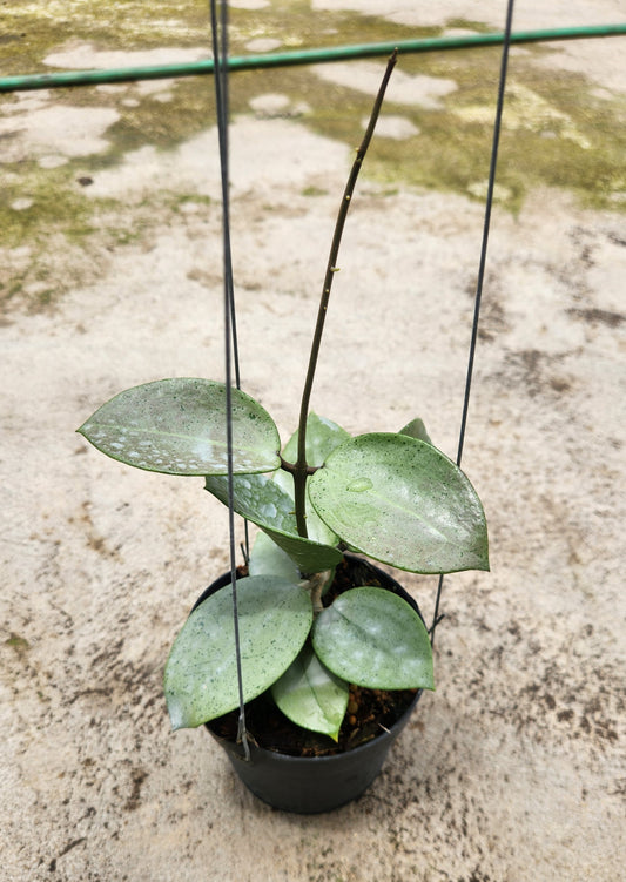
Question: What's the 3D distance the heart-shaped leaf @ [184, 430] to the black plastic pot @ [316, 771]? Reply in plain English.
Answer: Roughly 0.187 m.

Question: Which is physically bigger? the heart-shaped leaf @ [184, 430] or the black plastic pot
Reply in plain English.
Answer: The black plastic pot wins.

